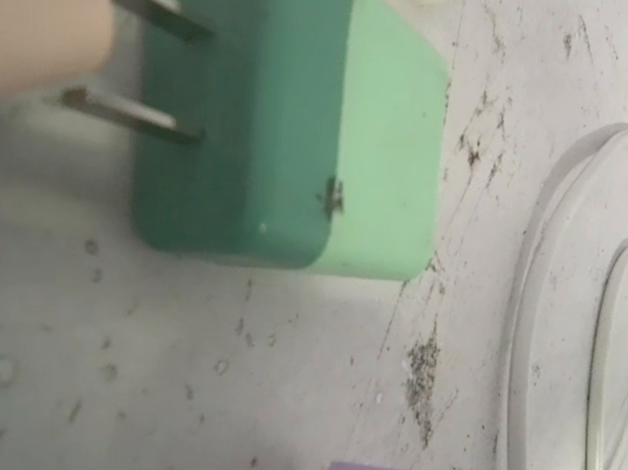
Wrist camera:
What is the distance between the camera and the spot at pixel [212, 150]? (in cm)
8
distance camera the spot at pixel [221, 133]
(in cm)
8
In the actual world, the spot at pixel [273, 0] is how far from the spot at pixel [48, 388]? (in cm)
6
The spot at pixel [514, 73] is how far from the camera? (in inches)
8
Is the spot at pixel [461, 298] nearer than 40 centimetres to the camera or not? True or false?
True
